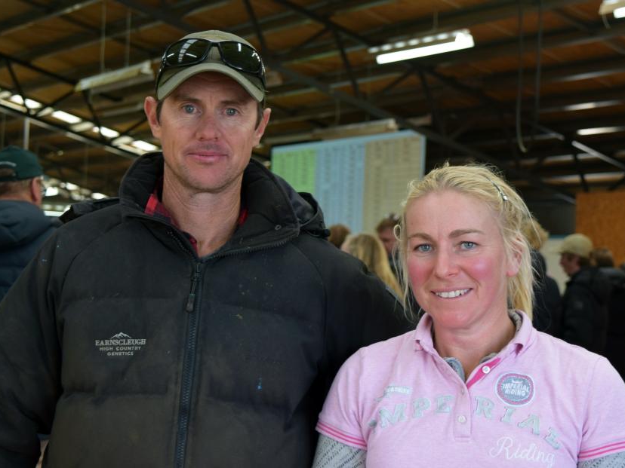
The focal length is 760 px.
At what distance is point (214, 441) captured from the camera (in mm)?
1475

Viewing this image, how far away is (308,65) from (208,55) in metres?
8.67

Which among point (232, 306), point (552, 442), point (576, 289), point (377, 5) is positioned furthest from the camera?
point (377, 5)

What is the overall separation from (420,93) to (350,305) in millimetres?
9128

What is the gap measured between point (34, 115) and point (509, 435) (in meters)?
12.8

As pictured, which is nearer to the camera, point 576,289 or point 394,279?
point 394,279

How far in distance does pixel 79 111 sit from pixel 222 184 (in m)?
12.9

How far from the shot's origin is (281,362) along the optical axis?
1.58 m

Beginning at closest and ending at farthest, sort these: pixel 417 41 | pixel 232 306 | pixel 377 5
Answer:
pixel 232 306 < pixel 417 41 < pixel 377 5

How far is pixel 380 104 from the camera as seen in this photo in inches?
413

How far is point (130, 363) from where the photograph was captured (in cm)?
152

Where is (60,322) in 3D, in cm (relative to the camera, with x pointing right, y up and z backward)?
(-52, -18, -159)

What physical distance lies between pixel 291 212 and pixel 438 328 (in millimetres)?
425

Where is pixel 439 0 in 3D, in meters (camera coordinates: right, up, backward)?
(1.26, 2.31, -7.51)

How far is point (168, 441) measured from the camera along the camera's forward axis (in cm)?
146

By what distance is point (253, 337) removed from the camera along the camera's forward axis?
5.16 feet

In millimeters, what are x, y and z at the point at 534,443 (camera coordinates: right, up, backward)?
(384, -362, -1311)

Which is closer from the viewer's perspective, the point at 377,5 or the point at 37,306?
the point at 37,306

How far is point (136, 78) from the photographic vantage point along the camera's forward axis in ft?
22.7

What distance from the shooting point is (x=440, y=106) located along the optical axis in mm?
11306

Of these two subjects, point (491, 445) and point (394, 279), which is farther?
point (394, 279)

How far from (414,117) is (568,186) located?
12.9ft

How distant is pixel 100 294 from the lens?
5.17ft
